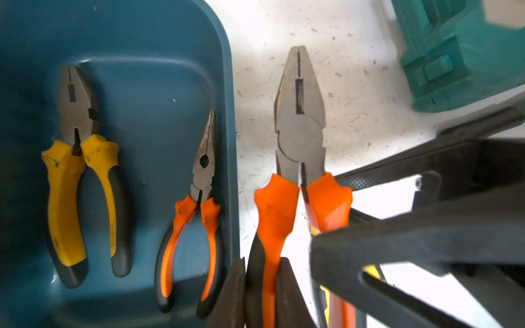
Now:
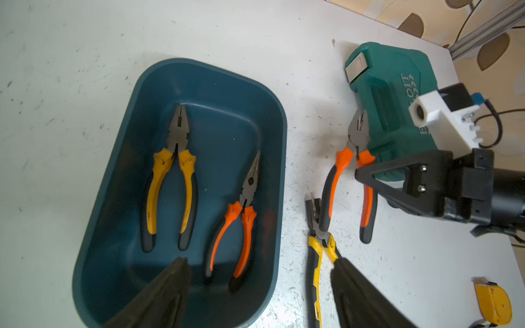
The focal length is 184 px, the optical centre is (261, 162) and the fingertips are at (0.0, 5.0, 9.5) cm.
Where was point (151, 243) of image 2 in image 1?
[73, 277]
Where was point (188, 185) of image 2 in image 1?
[106, 188]
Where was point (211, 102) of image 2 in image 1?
[125, 48]
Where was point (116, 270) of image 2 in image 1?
[36, 319]
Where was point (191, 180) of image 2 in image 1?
[110, 180]
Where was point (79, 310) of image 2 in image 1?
out of view
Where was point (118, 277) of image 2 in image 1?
[42, 325]
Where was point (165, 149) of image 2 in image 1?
[58, 141]
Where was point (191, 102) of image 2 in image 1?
[94, 57]
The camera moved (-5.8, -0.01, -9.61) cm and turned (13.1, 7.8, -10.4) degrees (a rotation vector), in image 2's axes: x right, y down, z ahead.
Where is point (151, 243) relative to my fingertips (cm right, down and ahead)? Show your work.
Match in image 1: (73, 277)
Lens distortion: small
Without the rotation = (73, 277) rotated by (-13.1, -7.8, 10.4) degrees = (-68, 323)
Disparity in x = -68 - 151 = -219 px
Pixels from centre = -68 - 261 = -329 px
Depth = (focal length · move right - pixels from centre · move ahead) / disparity = (184 · (-5.8) - (-329) · (-9.61)) / (-219) = (-1067.2 - 3161.69) / (-219) = -4228.89 / (-219) = 19.3 cm
Right of the camera ≈ -11.6 cm
Down from the camera ≈ 8.0 cm
Offset = (right, down, depth) - fingertips = (-11.6, 8.0, 19.3) - (0.0, 5.0, 9.5) = (-11.6, 3.0, 9.8) cm
If I closed now, would that point be between the fingertips? no
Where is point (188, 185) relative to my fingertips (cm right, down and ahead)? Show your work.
Match in image 1: (106, 188)
Lens distortion: small
Without the rotation = (106, 188) rotated by (-13.1, -7.8, 10.4) degrees = (41, 203)
Disparity in x = 41 - 188 = -147 px
Pixels from centre = 41 - 261 = -220 px
Depth = (focal length · move right - pixels from centre · move ahead) / disparity = (184 · (-5.8) - (-220) · (-9.61)) / (-147) = (-1067.2 - 2114.2) / (-147) = -3181.4 / (-147) = 21.6 cm
Right of the camera ≈ -8.6 cm
Down from the camera ≈ 2.5 cm
Offset = (right, down, depth) - fingertips = (-8.6, 2.5, 21.6) - (0.0, 5.0, 9.5) = (-8.6, -2.5, 12.1) cm
If I closed now, would that point be between the fingertips? no
